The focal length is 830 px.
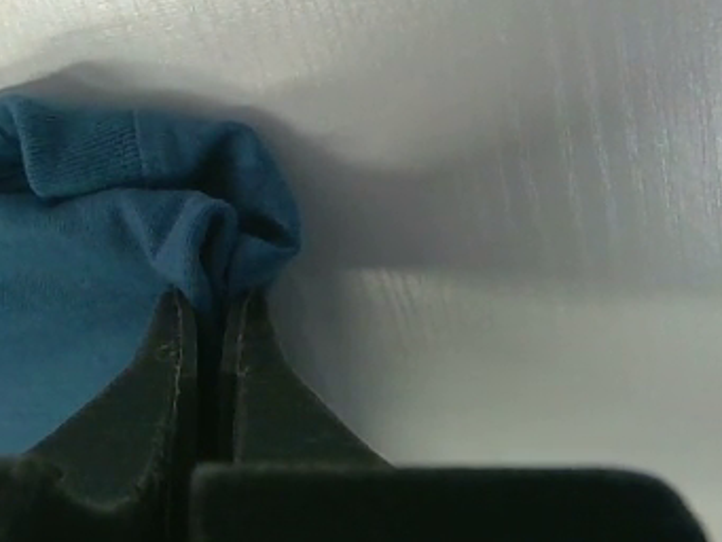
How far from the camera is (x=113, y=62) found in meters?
0.149

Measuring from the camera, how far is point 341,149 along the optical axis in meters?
0.147

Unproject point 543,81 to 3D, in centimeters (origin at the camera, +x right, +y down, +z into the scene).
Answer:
(2.8, -3.0, 13.1)

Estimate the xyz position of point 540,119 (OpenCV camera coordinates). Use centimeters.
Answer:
(2.8, -2.4, 13.5)

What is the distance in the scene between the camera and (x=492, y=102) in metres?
0.135

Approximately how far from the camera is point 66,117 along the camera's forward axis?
148mm

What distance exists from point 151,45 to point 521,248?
75 millimetres

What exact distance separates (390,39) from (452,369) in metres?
0.066

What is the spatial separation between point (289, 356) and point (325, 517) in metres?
0.142

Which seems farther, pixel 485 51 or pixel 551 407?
pixel 551 407

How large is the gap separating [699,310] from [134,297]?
0.098m

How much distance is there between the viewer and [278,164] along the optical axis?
0.152 meters

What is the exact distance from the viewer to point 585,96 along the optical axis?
13.1 cm

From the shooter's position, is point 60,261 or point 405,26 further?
point 60,261

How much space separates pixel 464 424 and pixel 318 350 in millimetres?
32

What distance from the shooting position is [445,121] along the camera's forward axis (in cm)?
13.9

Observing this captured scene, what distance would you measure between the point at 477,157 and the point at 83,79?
0.076 metres

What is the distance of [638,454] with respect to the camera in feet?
0.538

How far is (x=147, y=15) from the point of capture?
0.143 meters

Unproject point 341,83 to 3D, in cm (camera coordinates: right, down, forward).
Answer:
(-0.3, -3.2, 14.0)

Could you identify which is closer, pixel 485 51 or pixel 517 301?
pixel 485 51
